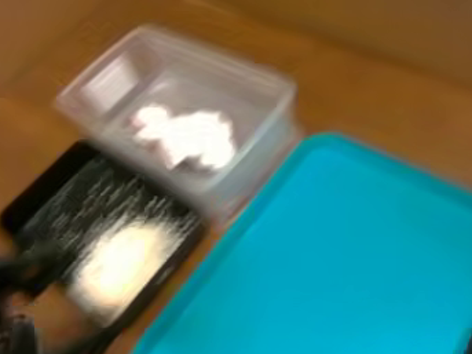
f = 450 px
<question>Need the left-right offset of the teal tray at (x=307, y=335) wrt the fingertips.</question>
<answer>About 6.1 cm right.</answer>
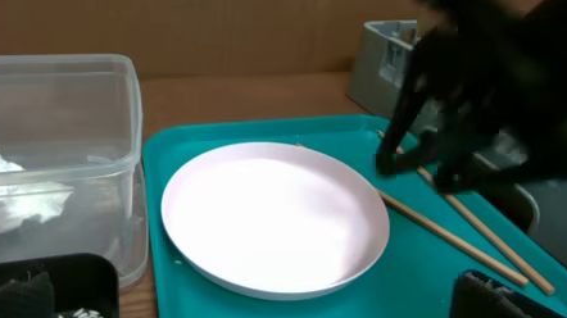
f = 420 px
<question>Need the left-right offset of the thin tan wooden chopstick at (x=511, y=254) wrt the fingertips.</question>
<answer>About 21.4 cm right.</answer>
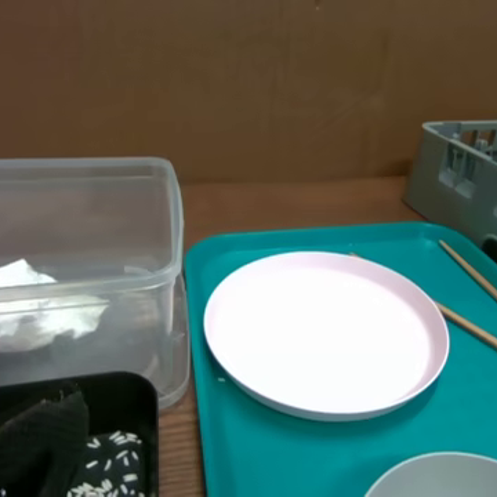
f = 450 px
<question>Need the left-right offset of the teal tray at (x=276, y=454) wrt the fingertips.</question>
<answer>About 1.6 cm left.</answer>
